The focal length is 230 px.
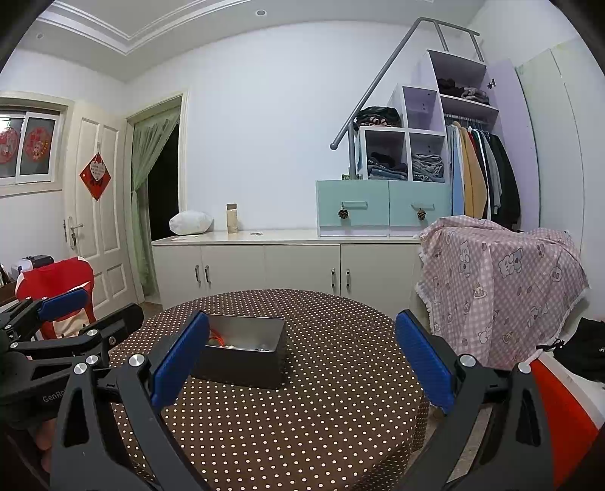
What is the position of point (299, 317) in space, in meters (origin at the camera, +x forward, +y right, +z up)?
(0.491, -0.005, -0.152)

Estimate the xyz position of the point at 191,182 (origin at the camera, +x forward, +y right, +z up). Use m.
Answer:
(1.633, -0.855, 0.501)

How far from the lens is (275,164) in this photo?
151.1 cm

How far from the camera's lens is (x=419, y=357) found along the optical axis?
8.2 cm

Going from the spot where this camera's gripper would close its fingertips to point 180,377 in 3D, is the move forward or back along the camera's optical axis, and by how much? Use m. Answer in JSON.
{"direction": "back", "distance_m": 0.055}

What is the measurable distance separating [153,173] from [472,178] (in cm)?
275.6

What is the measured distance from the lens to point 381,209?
1.127m

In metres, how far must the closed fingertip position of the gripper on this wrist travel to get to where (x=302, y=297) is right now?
0.477

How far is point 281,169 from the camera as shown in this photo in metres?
1.509

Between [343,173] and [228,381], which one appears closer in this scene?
[228,381]

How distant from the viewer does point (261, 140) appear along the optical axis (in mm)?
1494

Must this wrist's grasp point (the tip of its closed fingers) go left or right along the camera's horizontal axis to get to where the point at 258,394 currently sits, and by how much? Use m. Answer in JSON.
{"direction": "left", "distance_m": 0.059}

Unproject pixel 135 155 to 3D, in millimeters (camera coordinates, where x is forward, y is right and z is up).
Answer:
(1832, -1712, 949)

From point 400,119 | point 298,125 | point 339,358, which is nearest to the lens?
point 339,358

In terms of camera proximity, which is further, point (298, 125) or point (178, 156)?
point (178, 156)

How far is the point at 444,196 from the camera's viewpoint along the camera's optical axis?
3.429 ft

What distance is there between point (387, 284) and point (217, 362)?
97.4cm

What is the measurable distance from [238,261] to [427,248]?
0.942 meters

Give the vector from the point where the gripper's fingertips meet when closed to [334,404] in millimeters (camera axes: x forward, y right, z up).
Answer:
(113, 39, -161)

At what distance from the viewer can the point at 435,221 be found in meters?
1.009

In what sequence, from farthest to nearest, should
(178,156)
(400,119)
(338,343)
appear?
(178,156), (400,119), (338,343)

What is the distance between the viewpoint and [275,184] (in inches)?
60.41

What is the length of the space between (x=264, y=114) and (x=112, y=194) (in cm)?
155.3

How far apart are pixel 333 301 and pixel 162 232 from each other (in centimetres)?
233.0

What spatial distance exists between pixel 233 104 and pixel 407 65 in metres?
1.345

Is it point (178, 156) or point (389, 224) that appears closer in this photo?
point (389, 224)

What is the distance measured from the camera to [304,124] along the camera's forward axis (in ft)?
4.690
